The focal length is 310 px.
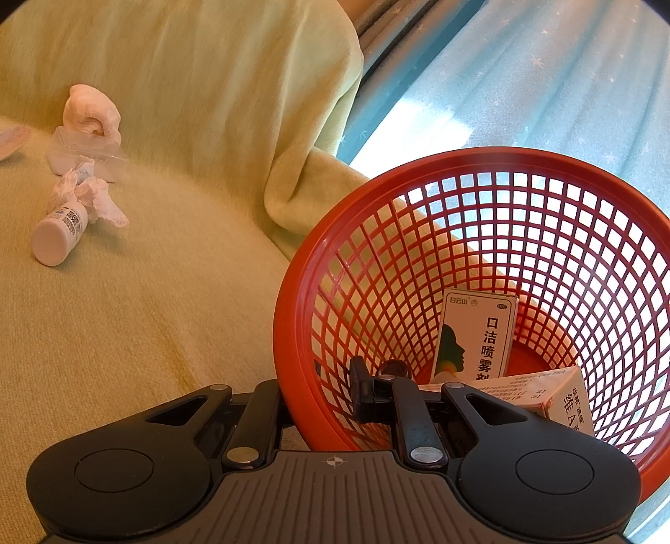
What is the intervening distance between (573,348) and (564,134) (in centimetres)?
47.1

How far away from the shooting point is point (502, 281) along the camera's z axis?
17.2 cm

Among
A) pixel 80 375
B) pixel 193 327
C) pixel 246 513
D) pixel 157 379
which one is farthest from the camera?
pixel 193 327

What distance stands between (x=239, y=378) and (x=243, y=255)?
0.705ft

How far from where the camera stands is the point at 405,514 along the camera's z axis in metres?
0.040

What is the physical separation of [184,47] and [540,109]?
0.539 m

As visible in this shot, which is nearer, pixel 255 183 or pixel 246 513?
pixel 246 513

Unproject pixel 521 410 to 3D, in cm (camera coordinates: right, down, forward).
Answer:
(4.9, 3.1, 6.8)

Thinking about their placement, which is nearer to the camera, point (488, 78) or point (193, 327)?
point (193, 327)

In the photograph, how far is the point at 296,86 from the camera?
0.400 metres

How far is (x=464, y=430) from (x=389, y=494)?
31 mm

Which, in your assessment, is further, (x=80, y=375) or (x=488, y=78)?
(x=488, y=78)

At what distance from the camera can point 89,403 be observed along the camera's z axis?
125 mm

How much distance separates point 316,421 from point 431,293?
0.129 meters

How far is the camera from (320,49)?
37.7cm

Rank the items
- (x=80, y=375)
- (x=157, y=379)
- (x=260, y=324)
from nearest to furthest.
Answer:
(x=80, y=375) → (x=157, y=379) → (x=260, y=324)

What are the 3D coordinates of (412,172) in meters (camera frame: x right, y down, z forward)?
(0.037, -0.056, 0.138)

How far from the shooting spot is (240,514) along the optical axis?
0.130ft

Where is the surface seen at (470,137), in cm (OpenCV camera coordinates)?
(22.5, -25.7, 44.4)

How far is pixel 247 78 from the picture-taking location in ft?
1.165

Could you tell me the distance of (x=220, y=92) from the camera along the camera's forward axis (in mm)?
349

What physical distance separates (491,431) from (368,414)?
4.1cm

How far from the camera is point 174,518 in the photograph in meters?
0.036
